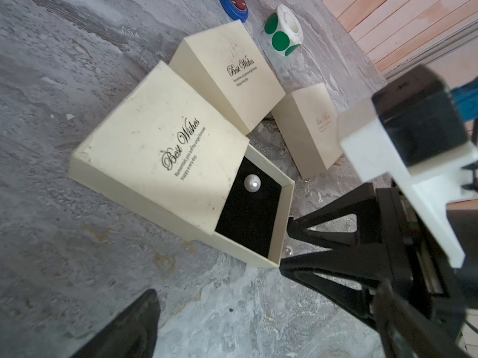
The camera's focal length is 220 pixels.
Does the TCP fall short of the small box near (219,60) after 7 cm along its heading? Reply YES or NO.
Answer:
YES
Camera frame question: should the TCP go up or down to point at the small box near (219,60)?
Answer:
Up
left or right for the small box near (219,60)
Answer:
Left
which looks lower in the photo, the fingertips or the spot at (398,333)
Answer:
The spot at (398,333)
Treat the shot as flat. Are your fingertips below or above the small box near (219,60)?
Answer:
Below
